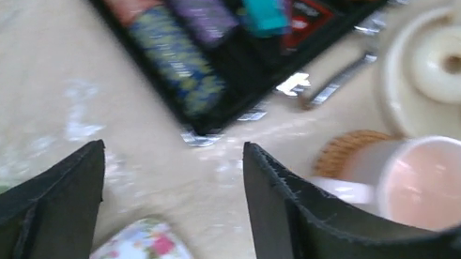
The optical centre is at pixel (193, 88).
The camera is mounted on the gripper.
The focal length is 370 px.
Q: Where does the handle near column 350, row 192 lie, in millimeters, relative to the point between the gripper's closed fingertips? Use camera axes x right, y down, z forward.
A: [118, 48, 105]
